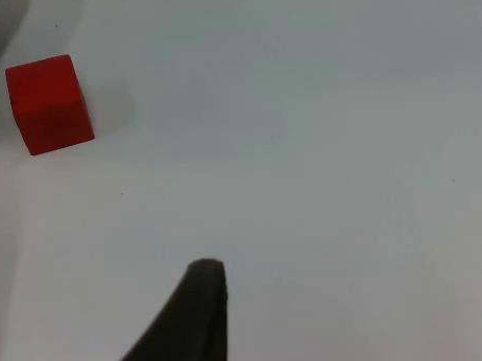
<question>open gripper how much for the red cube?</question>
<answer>5.0 cm</answer>
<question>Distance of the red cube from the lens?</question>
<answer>45.5 cm</answer>
